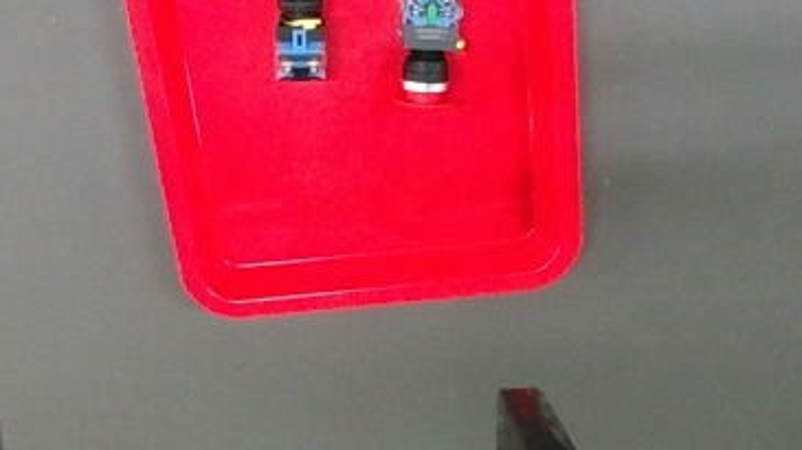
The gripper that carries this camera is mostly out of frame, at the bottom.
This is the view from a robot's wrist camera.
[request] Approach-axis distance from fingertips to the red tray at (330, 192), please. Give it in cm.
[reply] 41.3 cm
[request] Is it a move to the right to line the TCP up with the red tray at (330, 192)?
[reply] yes
